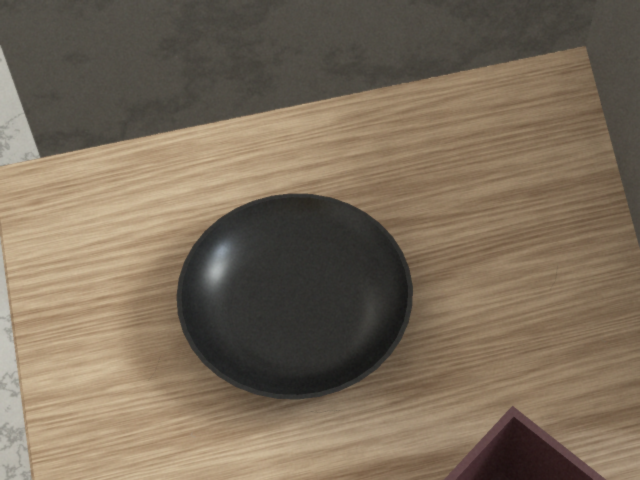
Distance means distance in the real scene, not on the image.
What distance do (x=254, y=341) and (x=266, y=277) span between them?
1.79 inches

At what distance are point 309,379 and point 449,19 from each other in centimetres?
64.3

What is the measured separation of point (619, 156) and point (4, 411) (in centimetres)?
96.5

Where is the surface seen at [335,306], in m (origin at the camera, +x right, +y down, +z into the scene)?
(0.010, 0.041, 0.788)

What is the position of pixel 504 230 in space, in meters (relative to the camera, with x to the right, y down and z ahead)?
(0.119, -0.006, 0.820)

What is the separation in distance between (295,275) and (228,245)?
46 millimetres

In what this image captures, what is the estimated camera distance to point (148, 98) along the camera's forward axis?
4.241ft

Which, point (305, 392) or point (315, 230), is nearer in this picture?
point (305, 392)

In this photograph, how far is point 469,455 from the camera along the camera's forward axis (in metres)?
0.655

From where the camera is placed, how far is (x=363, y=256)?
0.799 metres

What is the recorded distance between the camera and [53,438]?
2.461 feet

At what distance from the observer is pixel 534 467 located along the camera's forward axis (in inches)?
27.19

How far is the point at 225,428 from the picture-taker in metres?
0.751

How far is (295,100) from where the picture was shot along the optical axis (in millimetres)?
1353

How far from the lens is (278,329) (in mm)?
781

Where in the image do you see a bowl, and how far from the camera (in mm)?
(294, 296), 793 mm

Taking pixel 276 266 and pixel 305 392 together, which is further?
pixel 276 266
